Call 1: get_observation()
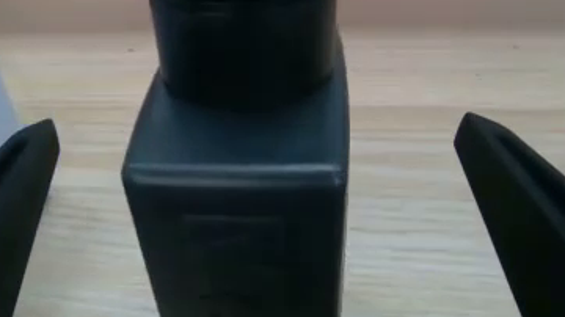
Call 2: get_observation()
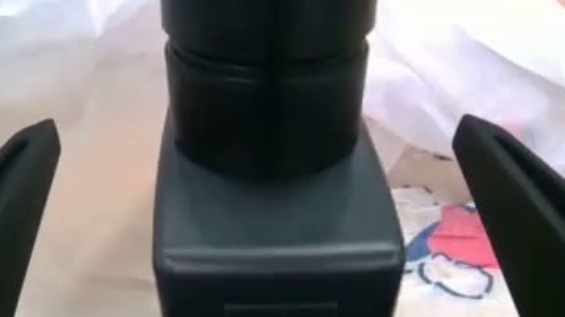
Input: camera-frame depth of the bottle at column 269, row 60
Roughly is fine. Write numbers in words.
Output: six centimetres
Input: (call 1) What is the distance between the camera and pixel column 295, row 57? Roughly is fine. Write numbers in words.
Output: eight centimetres
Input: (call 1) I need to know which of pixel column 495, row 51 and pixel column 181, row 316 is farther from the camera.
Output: pixel column 495, row 51
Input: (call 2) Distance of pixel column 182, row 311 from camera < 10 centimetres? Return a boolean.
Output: true
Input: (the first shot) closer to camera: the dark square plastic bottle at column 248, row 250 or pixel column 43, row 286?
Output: the dark square plastic bottle at column 248, row 250
